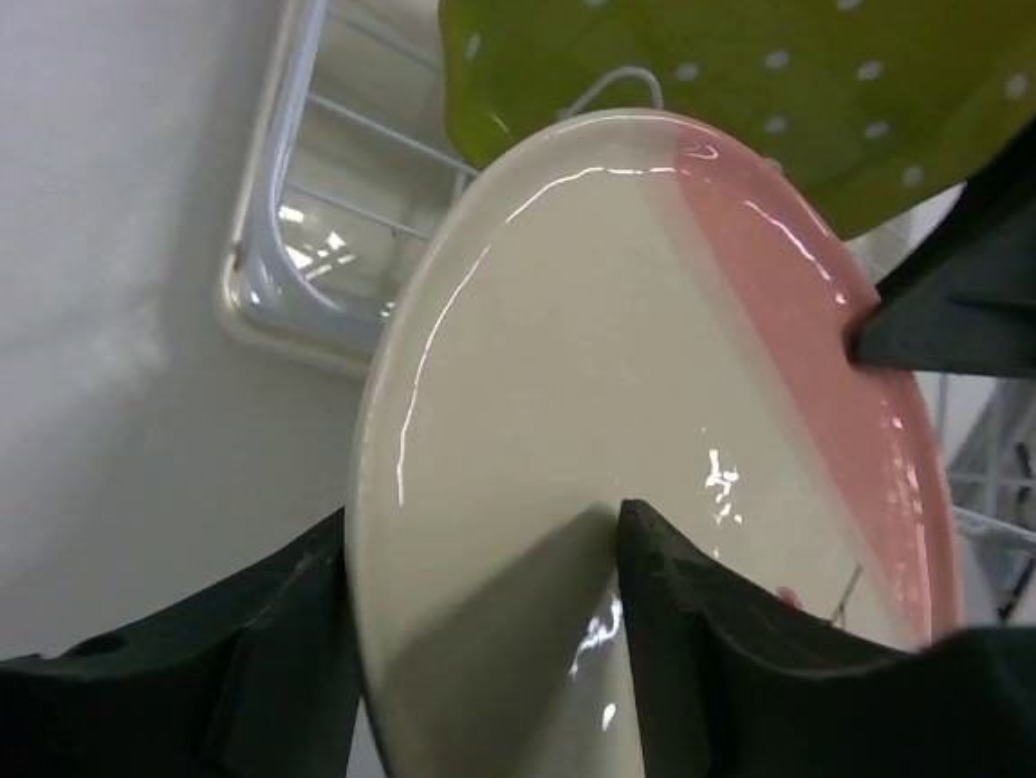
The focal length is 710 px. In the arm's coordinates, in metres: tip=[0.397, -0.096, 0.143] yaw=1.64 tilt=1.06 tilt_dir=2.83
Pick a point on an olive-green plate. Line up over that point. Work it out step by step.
Olive-green plate: at (757, 85)
Going straight down, the gripper lands at: (497, 491)
Offset right in the picture ≈ 0.106 m
Offset up in the picture ≈ 0.125 m
Picture right, in the arm's axes = (cos(yaw), sin(yaw)) = (cos(1.64), sin(1.64)) = (-0.069, 0.998)
Picture up, in the arm's axes = (-sin(yaw), cos(yaw)) = (-0.998, -0.069)
Move = offset right · picture right + offset up · picture up = 0.106 · (-0.069, 0.998) + 0.125 · (-0.998, -0.069) = (-0.132, 0.097) m
Target = tip + move = (0.397, -0.096) + (-0.132, 0.097) = (0.265, 0.001) m
Distance to move = √((-0.132)² + 0.097²) = 0.164 m
Lined up before the move (within 0.02 m)? 0.164 ≥ 0.02, so no
